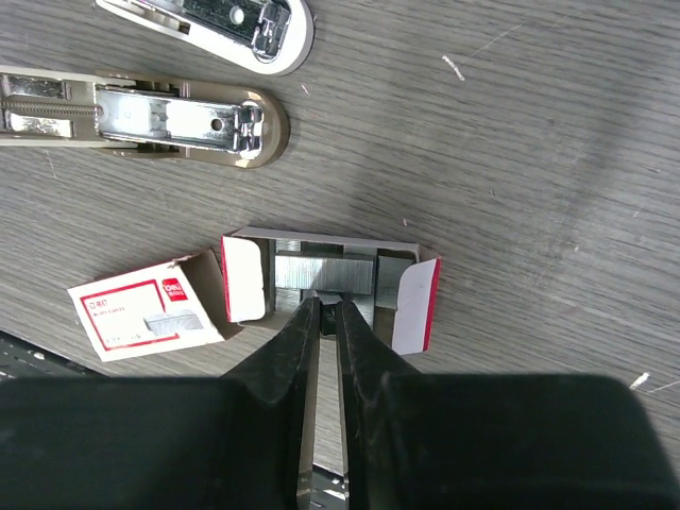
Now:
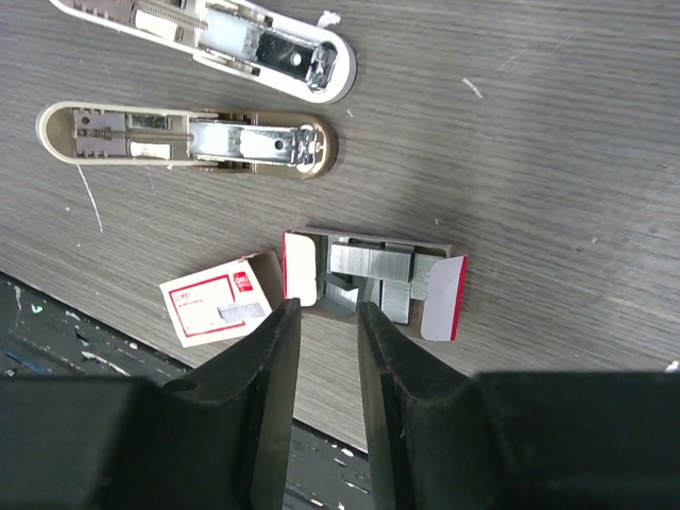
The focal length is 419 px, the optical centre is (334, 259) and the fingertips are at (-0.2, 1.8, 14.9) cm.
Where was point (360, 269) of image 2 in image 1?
[314, 279]
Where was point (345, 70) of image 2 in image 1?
[301, 34]
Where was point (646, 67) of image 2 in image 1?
[649, 58]
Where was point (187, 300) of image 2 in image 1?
[104, 308]
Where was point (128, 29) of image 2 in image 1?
out of view
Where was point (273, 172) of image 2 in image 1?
[209, 158]
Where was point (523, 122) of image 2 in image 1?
[509, 113]
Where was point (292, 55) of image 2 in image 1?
[232, 10]
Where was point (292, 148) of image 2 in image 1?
[234, 131]
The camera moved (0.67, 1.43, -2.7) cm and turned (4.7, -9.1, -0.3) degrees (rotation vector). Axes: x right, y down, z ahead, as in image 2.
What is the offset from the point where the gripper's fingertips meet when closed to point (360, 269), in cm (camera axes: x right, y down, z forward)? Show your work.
Match in image 1: (314, 279)
Lens distortion: small
Corrected for the turn = (314, 279) rotated by (-4.7, 9.1, 0.3) degrees = (381, 314)
Disparity in y = 314 − 269 = 45 px
Pixels from centre = 314 − 259 = 55 px
Depth = (focal length × move down − pixels from centre × move ahead) ÷ disparity = (419 × 1.43 − 55 × (-2.7)) ÷ 45 = (599.17 − (-148.5)) ÷ 45 = 747.67 ÷ 45 = 16.6 cm
Right of the camera = (x − centre x) × depth ÷ focal length = (360 − 334) × 16.6 ÷ 419 = 1.0 cm
Down from the camera = (y − centre y) × depth ÷ focal length = (269 − 259) × 16.6 ÷ 419 = 0.4 cm
Offset = (right, down, depth) − fingertips = (1.0, 0.4, 16.6) − (-0.2, 1.8, 14.9) = (1.2, -1.4, 1.7) cm
If I closed now, would that point be between the fingertips? no
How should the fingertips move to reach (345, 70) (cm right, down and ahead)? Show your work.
Match in image 1: (301, 34)
Lens distortion: small
Corrected for the turn = (301, 34) rotated by (-4.7, 9.1, 0.3) degrees = (369, 76)
Disparity in x = 369 − 345 = 24 px
Pixels from centre = 369 − 334 = 35 px
Depth = (focal length × move right − pixels from centre × move ahead) ÷ disparity = (419 × 0.67 − 35 × (-2.7)) ÷ 24 = (280.73 − (-94.5)) ÷ 24 = 375.23 ÷ 24 = 15.6 cm
Right of the camera = (x − centre x) × depth ÷ focal length = (345 − 334) × 15.6 ÷ 419 = 0.4 cm
Down from the camera = (y − centre y) × depth ÷ focal length = (70 − 259) × 15.6 ÷ 419 = -7.0 cm
Offset = (right, down, depth) − fingertips = (0.4, -7.0, 15.6) − (-0.2, 1.8, 14.9) = (0.6, -8.8, 0.7) cm
If I closed now, would that point be between the fingertips? no
